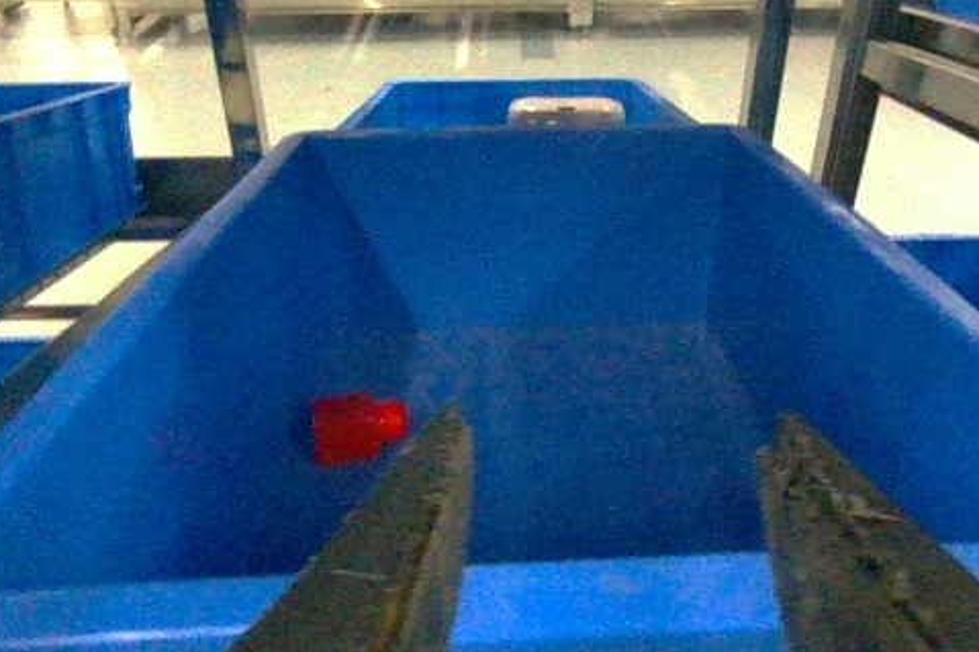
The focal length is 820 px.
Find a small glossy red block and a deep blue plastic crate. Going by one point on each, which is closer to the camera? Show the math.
Small glossy red block: at (358, 430), depth ≈ 51.4 cm
Deep blue plastic crate: at (548, 608), depth ≈ 18.5 cm
Comparison: 18.5 < 51.4
Closer: deep blue plastic crate
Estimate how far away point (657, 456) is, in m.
0.533
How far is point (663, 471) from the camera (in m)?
0.519
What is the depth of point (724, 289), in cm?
63.6
